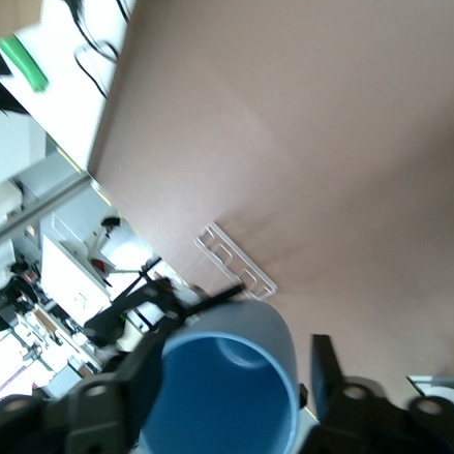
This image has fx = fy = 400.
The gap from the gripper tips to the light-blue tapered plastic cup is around 6.5 inches.
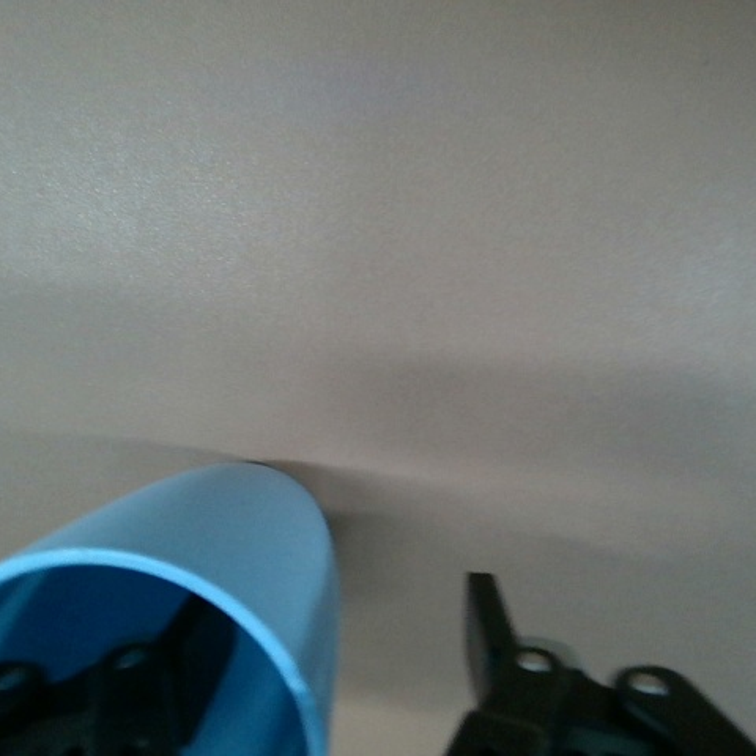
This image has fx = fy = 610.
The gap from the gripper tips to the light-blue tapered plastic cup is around 2.1 inches.
